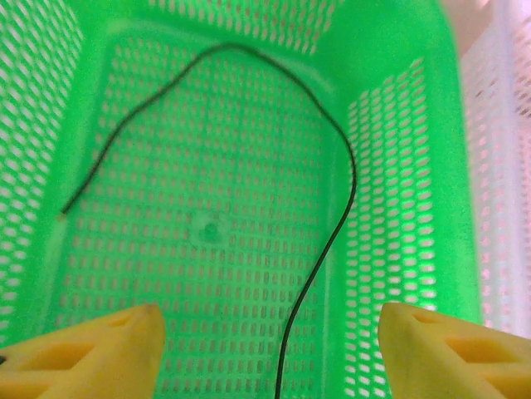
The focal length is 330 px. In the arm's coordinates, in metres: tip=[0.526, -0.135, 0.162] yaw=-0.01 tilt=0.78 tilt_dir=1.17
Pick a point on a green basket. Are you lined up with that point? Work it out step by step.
Green basket: at (205, 218)
Where the gripper would land if it went straight down: (200, 302)
Error right in the image ≈ 0.001 m
Error up in the image ≈ 0.056 m
Image right, in the arm's axes = (cos(yaw), sin(yaw)) = (cos(-0.01), sin(-0.01)) = (1.000, -0.010)
Image up, in the arm's axes = (-sin(yaw), cos(yaw)) = (0.010, 1.000)
Move = error right · image right + error up · image up = 0.001 · (1.000, -0.010) + 0.056 · (0.010, 1.000) = (0.002, 0.056) m
Target = tip + move = (0.526, -0.135) + (0.002, 0.056) = (0.528, -0.079) m
Length of the move = √(0.002² + 0.056²) = 0.056 m
Lined up (within 0.02 m)? 0.056 ≥ 0.02, so no
